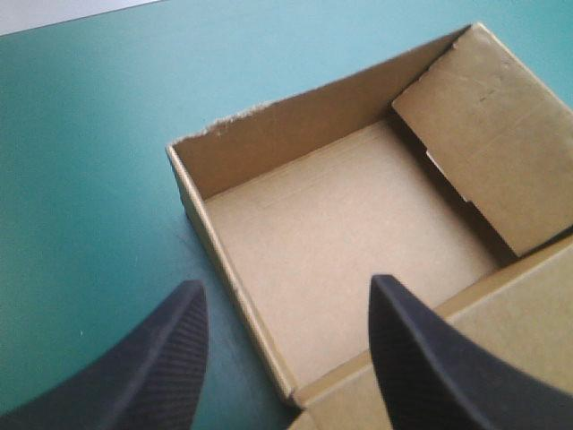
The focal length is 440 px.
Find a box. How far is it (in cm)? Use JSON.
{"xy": [345, 181], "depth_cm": 41.8}
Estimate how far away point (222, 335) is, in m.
0.351
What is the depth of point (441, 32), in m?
0.523
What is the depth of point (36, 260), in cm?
37.2
